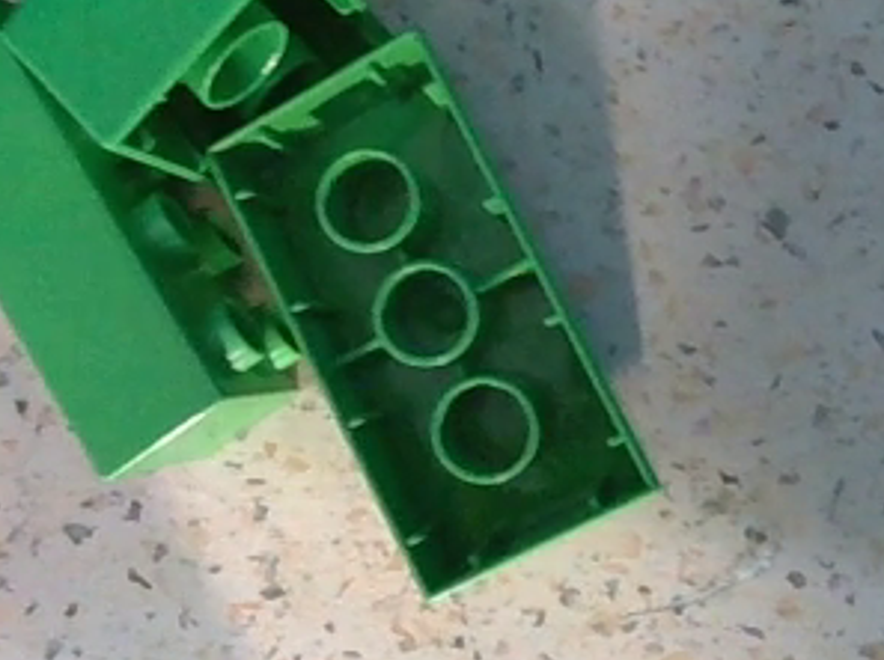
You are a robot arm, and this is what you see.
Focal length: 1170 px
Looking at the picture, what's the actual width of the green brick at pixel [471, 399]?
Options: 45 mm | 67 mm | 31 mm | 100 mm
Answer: 31 mm
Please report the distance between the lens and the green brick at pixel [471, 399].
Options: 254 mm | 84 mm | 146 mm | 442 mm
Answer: 146 mm
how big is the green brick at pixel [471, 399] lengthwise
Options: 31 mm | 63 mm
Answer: 63 mm
